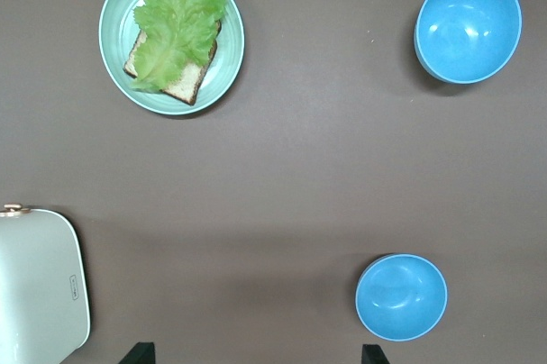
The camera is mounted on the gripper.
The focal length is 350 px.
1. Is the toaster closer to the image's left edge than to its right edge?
Yes.
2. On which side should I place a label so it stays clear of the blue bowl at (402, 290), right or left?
Left.
